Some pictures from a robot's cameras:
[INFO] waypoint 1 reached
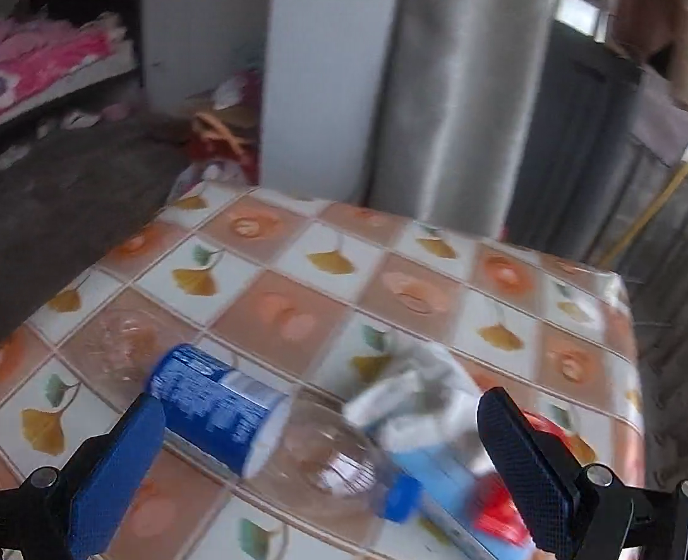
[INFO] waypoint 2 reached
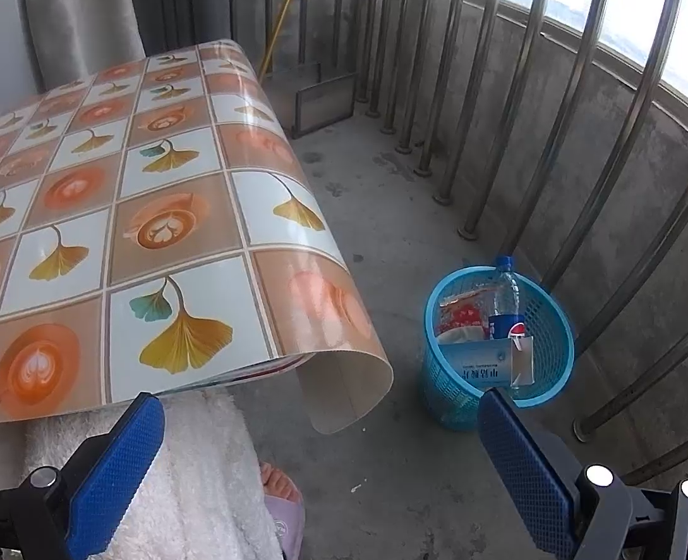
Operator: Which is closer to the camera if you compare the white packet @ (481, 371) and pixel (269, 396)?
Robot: white packet @ (481, 371)
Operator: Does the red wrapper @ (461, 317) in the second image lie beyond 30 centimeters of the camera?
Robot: Yes
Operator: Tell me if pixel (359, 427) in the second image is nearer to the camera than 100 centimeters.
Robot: Yes
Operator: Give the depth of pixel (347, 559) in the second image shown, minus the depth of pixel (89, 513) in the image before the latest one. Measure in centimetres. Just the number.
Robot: 44.4
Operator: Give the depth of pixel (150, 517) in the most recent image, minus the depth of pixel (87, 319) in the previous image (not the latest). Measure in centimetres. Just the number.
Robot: -11.6
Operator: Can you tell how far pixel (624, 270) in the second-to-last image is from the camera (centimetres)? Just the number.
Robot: 127.6
